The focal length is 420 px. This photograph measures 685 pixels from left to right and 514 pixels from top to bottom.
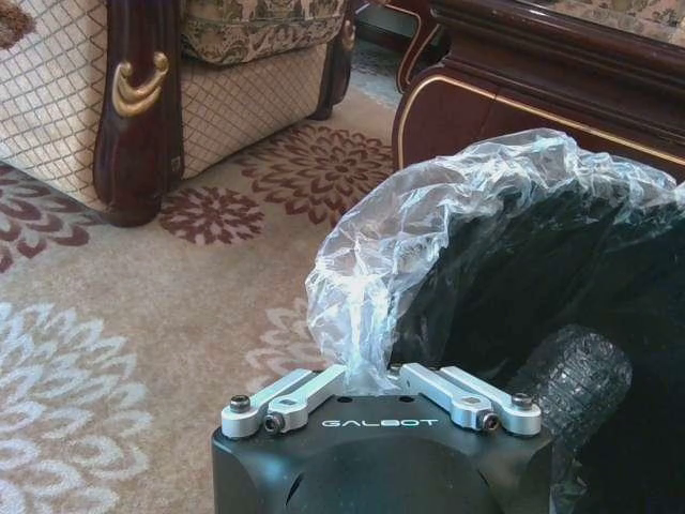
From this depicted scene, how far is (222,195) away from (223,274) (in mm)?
270

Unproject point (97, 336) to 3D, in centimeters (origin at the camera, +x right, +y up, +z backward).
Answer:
(-37.3, -10.8, -62.9)

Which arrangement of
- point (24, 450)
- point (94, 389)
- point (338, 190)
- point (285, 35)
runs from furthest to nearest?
point (338, 190), point (285, 35), point (94, 389), point (24, 450)

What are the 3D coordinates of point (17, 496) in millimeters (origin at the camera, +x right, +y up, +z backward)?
(-361, -253, -461)

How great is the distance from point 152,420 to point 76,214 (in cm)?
48.6

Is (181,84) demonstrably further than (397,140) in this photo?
Yes

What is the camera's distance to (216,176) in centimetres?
103.6

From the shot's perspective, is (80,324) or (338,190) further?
(338,190)

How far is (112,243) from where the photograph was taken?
2.574ft

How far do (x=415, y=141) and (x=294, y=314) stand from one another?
0.354 metres

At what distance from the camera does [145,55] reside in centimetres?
65.8

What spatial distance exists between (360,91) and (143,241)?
1.288 meters

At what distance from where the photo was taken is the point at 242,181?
1.041 m

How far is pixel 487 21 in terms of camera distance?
1.594 feet

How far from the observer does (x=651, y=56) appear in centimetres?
43.9

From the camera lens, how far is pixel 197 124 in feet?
2.840

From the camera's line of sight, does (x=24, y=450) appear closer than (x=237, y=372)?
Yes

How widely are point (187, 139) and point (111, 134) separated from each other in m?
0.194

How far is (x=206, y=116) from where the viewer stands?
87.8 centimetres

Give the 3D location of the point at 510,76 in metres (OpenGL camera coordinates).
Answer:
(0.202, 0.234, -0.525)

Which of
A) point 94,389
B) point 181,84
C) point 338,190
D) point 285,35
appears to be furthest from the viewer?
point 338,190

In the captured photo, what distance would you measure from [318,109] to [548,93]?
3.227 ft

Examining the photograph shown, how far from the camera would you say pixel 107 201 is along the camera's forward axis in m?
0.742
